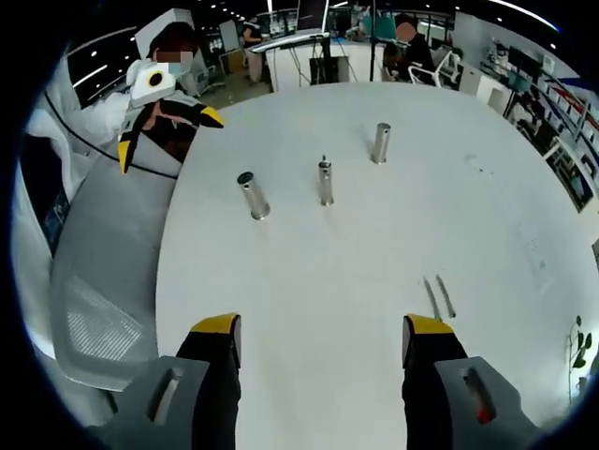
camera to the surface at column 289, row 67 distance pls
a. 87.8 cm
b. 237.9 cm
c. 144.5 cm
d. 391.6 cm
c

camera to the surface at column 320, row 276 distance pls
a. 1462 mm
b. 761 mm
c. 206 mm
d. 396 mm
c

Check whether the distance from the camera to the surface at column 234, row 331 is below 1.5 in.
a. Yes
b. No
b

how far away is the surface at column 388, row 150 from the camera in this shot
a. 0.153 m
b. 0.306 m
b

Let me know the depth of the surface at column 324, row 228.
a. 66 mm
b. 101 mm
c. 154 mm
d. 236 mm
d

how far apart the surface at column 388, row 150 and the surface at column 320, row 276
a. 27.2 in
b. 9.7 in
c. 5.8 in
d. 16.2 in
b

